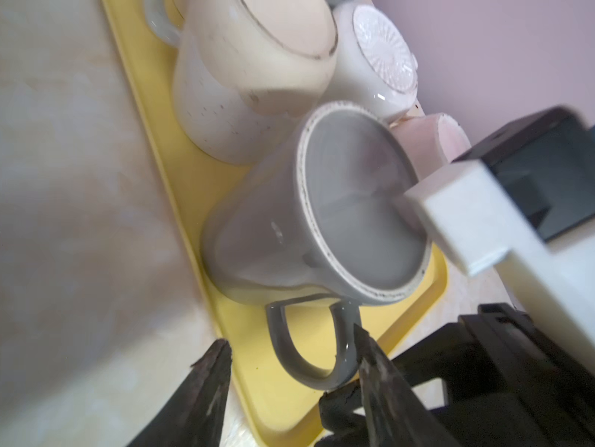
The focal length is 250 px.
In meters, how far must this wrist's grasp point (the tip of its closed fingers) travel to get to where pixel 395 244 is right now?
0.057

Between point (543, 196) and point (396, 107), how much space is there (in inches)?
5.38

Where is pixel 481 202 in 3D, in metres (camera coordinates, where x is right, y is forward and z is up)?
(0.054, 0.074, 0.006)

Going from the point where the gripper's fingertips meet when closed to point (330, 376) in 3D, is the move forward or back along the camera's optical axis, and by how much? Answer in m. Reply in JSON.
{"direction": "forward", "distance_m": 0.023}

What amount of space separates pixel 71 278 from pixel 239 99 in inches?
4.93

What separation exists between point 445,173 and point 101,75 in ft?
0.677

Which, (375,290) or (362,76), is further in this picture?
(362,76)

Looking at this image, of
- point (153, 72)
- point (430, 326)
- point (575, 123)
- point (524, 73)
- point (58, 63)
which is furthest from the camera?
point (524, 73)

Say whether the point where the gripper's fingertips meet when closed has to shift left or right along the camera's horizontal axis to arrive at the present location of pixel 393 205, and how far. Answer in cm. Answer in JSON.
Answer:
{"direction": "right", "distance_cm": 4.2}

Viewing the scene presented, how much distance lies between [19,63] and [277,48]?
15.1 centimetres

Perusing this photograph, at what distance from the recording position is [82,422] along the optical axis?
12.2 centimetres

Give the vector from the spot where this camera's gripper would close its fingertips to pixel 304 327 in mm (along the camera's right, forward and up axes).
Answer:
(8, 100, -28)

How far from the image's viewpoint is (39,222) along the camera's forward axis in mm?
127

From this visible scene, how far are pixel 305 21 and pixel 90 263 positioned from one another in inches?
6.64

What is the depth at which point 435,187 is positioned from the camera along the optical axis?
0.081m

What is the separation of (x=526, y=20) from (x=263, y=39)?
0.442m

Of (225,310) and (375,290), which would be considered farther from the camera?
(225,310)

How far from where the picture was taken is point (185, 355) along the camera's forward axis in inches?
5.96

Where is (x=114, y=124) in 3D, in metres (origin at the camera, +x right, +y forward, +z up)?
(-0.118, 0.155, 0.059)

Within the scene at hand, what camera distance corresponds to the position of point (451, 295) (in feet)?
1.068

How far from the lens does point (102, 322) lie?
0.133 m

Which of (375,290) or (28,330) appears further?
(28,330)

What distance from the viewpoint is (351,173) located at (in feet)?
0.312

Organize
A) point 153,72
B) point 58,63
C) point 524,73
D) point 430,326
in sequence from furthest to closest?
point 524,73
point 430,326
point 153,72
point 58,63

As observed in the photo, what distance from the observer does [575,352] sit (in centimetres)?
8.5

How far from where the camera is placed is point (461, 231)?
7.6 cm

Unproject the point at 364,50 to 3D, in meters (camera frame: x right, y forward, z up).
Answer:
(0.047, 0.171, 0.113)
